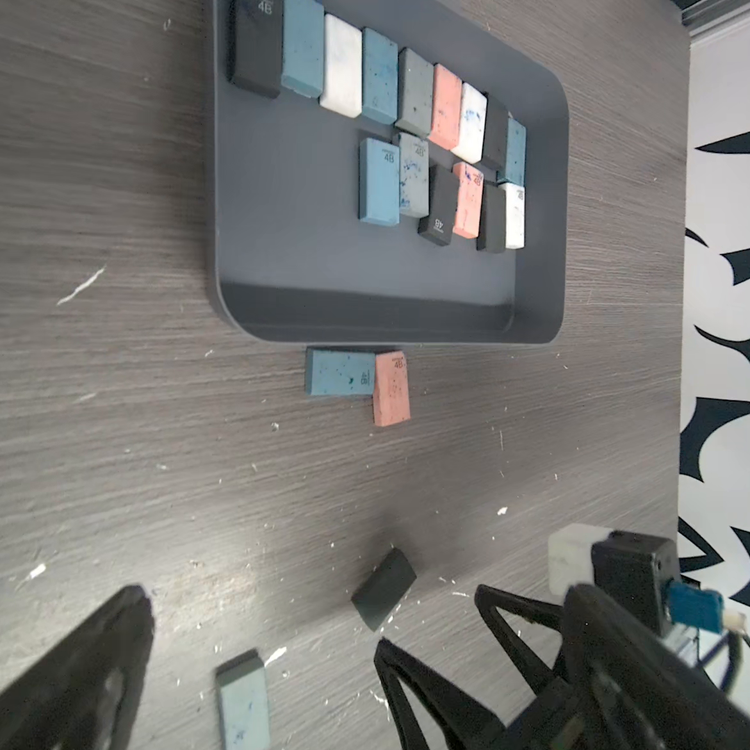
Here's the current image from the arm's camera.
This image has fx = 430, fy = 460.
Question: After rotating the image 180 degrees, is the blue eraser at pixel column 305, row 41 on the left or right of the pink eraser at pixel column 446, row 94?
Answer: Right

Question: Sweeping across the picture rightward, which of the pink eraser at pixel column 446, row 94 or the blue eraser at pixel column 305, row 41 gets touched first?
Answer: The blue eraser

